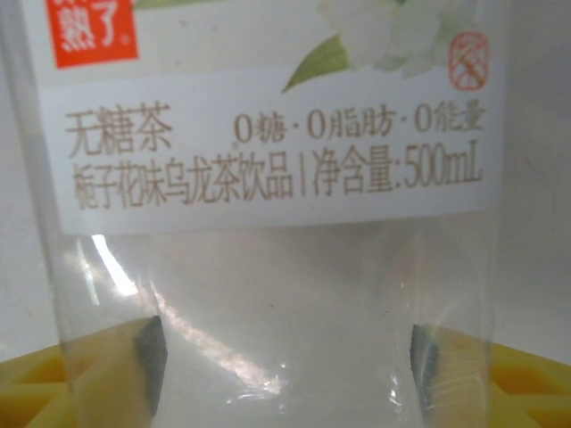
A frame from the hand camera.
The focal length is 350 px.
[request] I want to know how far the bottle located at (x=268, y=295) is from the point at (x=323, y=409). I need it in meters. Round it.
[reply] 0.04 m
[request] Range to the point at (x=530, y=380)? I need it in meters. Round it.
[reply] 0.07 m
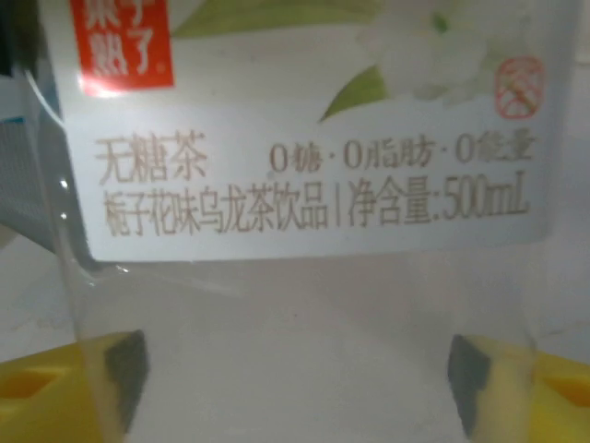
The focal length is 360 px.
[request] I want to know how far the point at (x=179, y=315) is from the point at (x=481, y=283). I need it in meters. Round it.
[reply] 0.27 m
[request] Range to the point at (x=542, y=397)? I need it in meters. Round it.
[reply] 0.06 m
